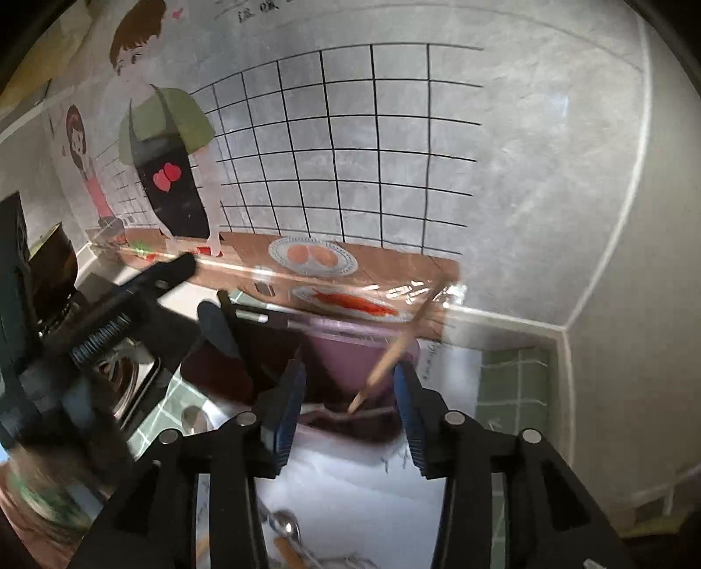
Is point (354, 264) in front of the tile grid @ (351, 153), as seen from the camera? No.
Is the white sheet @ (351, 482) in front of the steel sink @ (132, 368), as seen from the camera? Yes.
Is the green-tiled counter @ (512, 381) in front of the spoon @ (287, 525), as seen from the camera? No.
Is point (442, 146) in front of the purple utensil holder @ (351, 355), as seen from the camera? Yes.
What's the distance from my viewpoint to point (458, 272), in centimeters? 25.2 cm.
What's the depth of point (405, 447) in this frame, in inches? 9.2 in.
